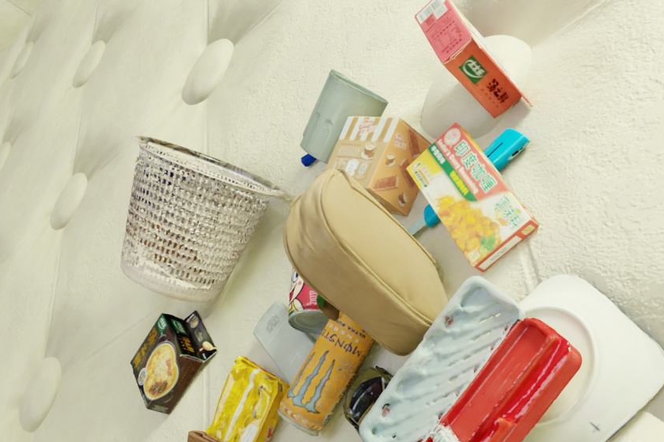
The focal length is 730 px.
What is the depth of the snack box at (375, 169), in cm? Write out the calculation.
Endpoints: (331, 153), (418, 191)
Real size ≈ 11.6 cm
Size in pixels = √((418 − 331)² + (191 − 153)²) = 95 px
Distance = focal length × real size / size in pixels = 730 × 11.6 / 95 = 89.1 cm
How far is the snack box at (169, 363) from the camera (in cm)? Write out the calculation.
Endpoints: (201, 317), (140, 395)
Real size ≈ 14.7 cm
Size in pixels = √((201 − 140)² + (395 − 317)²) = 99 px
Distance = focal length × real size / size in pixels = 730 × 14.7 / 99 = 108.4 cm
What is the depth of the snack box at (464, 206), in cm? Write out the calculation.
Endpoints: (430, 145), (511, 249)
Real size ≈ 14.2 cm
Size in pixels = √((511 − 430)² + (249 − 145)²) = 132 px
Distance = focal length × real size / size in pixels = 730 × 14.2 / 132 = 78.5 cm
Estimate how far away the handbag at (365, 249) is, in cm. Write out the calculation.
Endpoints: (296, 197), (428, 329)
Real size ≈ 19.3 cm
Size in pixels = √((428 − 296)² + (329 − 197)²) = 187 px
Distance = focal length × real size / size in pixels = 730 × 19.3 / 187 = 75.3 cm
